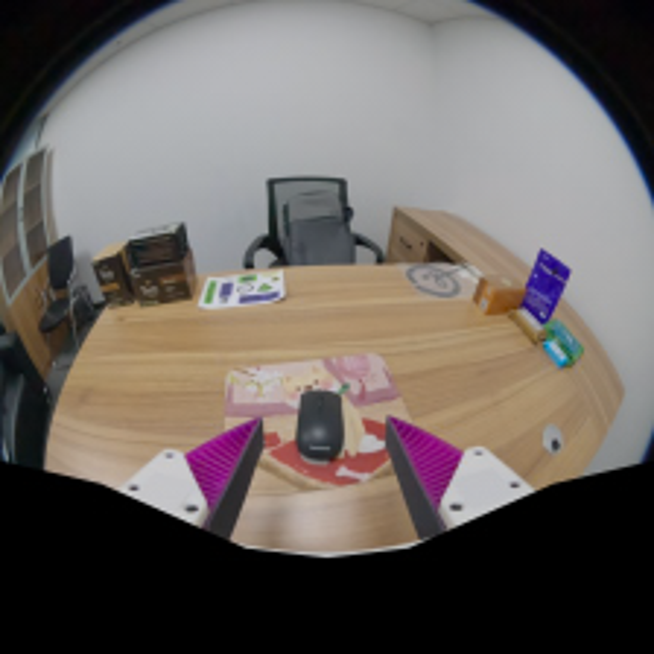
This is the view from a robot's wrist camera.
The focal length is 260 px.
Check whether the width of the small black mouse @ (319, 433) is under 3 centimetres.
No.

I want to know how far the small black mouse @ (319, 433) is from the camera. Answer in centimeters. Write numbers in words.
Twenty-eight centimetres.

